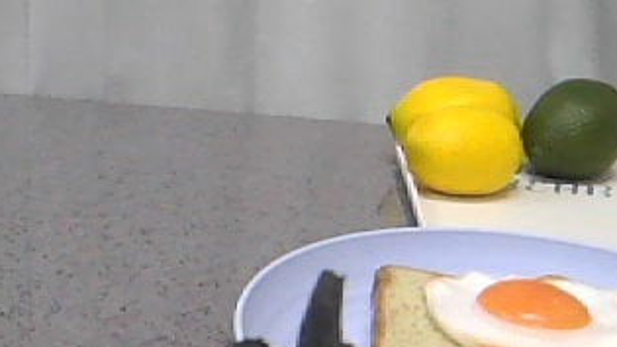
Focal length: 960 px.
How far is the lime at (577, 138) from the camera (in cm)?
65.3
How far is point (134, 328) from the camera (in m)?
0.391
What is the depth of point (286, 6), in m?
0.771
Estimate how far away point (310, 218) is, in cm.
54.4
